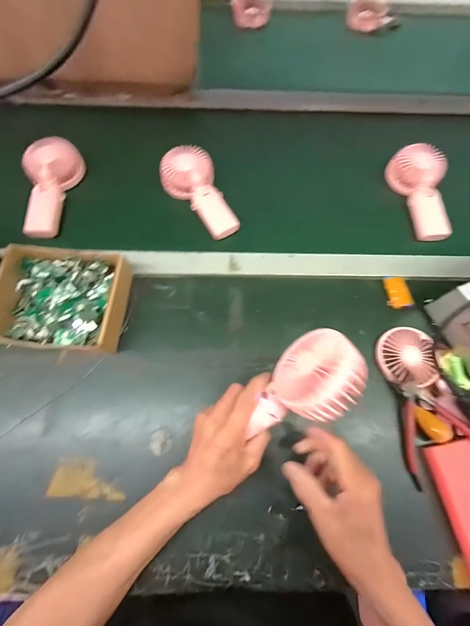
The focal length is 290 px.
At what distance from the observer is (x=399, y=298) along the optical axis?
44.8 centimetres

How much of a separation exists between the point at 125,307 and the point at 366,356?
368mm

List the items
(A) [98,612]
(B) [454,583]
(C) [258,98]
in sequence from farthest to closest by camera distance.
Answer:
(C) [258,98], (B) [454,583], (A) [98,612]

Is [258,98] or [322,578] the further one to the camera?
[258,98]

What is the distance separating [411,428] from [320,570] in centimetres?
20.5

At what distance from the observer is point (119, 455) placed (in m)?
0.368

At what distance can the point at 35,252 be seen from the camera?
398 millimetres

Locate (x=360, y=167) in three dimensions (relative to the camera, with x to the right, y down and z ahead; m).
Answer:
(0.314, -0.364, 0.717)

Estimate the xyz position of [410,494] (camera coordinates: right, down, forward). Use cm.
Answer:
(22.4, 23.3, 36.8)

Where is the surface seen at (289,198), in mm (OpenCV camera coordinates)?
(148, -310, 776)

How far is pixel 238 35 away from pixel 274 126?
241 millimetres

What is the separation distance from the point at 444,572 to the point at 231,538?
252mm

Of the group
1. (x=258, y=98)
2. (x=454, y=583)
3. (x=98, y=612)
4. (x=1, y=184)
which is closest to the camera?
(x=98, y=612)

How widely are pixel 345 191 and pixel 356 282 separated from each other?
40.6 cm

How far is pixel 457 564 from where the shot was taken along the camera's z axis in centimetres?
34.1

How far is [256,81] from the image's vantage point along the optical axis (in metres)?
0.784

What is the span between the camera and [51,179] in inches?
18.74

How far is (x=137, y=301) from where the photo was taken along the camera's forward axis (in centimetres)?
43.3

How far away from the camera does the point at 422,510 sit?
0.360m

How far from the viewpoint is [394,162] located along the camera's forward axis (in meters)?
0.525

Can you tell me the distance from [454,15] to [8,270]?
115.0 centimetres

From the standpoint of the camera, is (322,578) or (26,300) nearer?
(322,578)

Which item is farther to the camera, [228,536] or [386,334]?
[386,334]
